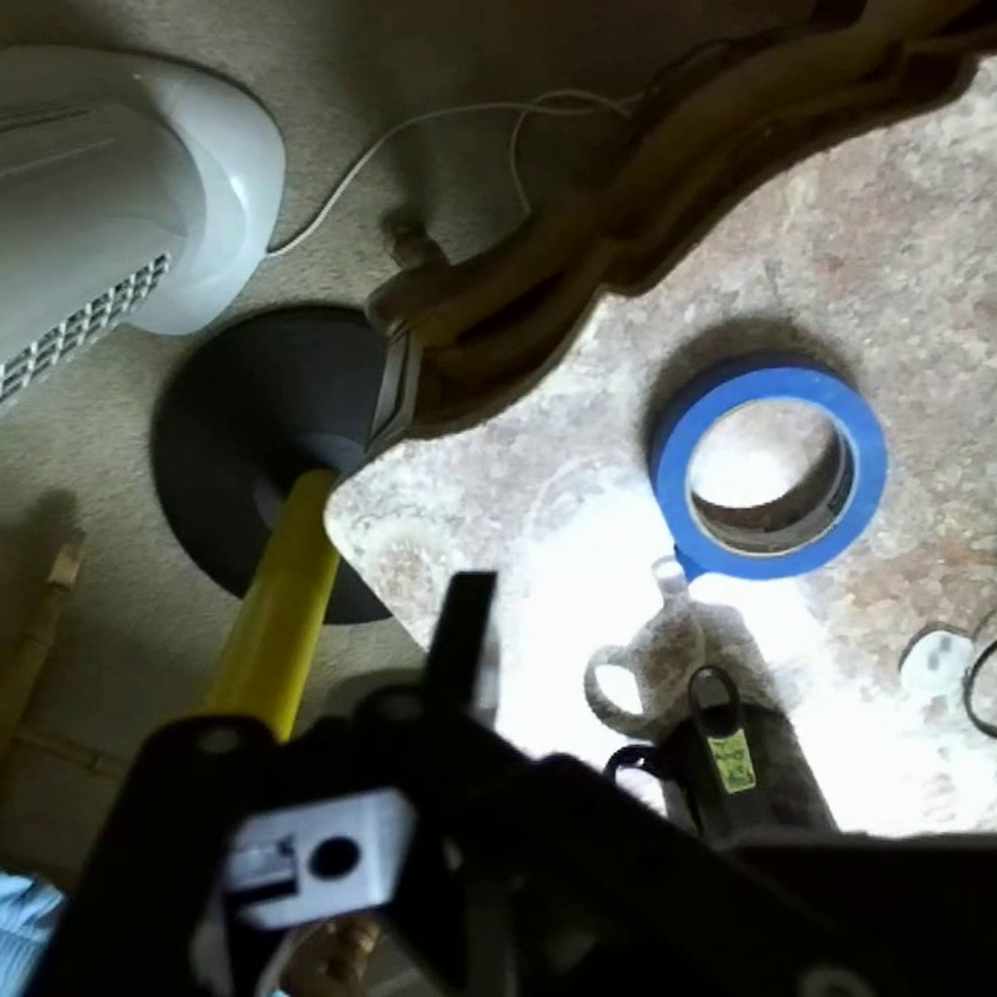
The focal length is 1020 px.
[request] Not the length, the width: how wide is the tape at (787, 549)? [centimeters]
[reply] 10.6 cm
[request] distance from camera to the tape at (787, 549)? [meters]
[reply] Somewhere near 0.485 m.
